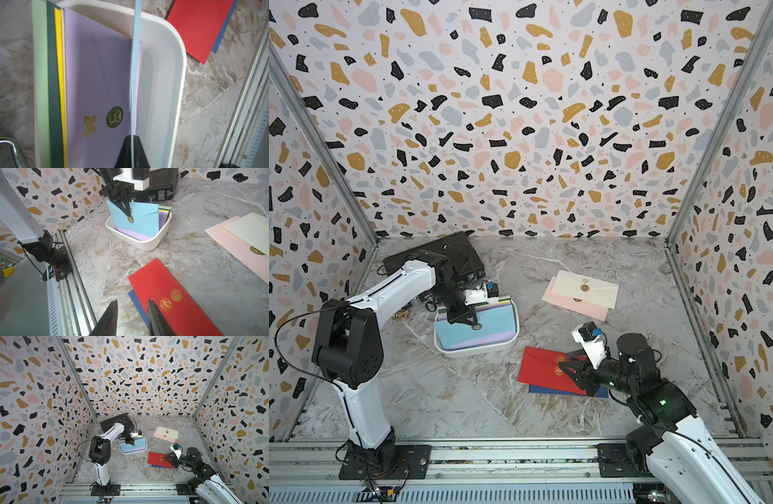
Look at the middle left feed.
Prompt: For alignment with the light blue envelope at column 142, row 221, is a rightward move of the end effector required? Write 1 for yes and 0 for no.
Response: 1

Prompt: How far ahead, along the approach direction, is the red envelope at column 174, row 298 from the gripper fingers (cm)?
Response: roughly 9.4 cm

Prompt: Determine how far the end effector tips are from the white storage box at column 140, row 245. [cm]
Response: roughly 21.5 cm

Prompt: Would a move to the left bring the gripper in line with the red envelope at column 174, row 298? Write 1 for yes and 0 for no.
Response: 0

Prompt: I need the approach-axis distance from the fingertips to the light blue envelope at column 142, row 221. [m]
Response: roughly 0.262 m

